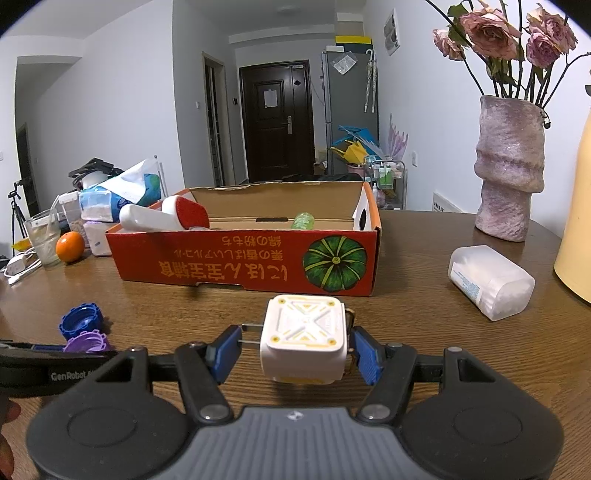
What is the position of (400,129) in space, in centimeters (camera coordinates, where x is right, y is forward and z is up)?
(79.0, 179.8, 104.2)

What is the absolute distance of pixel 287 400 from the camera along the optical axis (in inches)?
6.66

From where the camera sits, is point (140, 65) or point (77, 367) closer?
point (77, 367)

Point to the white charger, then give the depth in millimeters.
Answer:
(305, 338), 121 millimeters

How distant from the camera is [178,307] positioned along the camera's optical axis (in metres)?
0.270

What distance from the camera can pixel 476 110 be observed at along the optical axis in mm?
754

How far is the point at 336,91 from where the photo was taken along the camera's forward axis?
2429 mm

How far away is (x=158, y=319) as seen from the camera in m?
0.253

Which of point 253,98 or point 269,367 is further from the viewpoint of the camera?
point 253,98

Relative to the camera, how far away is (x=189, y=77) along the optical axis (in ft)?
7.710

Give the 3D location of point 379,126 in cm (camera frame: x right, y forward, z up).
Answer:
(86.3, 251.9, 146.9)

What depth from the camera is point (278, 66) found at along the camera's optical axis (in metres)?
3.661

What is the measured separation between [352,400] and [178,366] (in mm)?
128

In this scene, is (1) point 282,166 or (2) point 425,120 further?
(1) point 282,166

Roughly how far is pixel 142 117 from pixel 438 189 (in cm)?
275.0

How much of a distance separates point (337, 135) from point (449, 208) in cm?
191.7

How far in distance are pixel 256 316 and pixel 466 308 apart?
20.7 cm

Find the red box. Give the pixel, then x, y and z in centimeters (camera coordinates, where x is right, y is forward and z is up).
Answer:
(244, 263), at (-5.2, 27.3, 0.3)

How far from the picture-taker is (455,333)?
20.8cm
